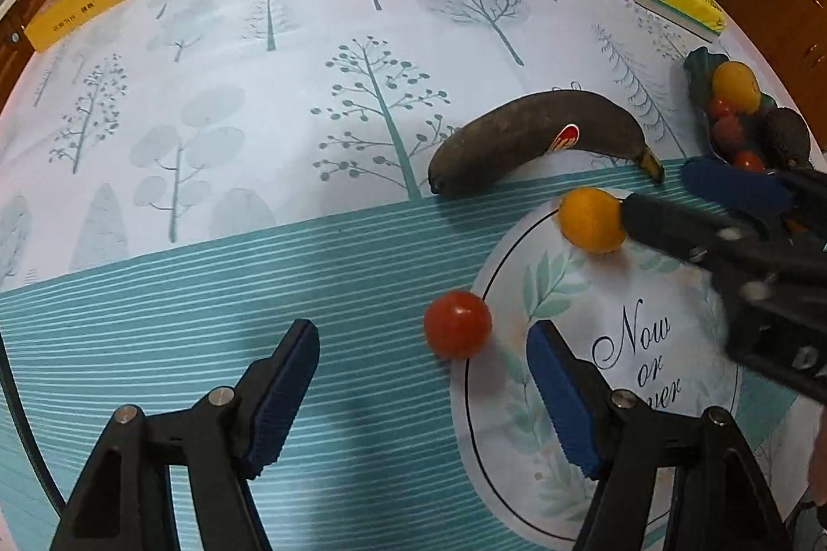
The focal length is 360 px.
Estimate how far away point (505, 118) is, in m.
0.159
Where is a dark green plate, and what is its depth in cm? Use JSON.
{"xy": [696, 72], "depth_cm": 22.1}
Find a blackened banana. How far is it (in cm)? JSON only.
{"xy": [537, 140], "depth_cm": 16.1}
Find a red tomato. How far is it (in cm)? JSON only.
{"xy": [456, 325], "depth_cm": 12.8}
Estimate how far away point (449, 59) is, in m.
0.210
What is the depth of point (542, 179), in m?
0.183
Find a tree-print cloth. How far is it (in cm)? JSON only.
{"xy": [245, 72], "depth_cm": 19.4}
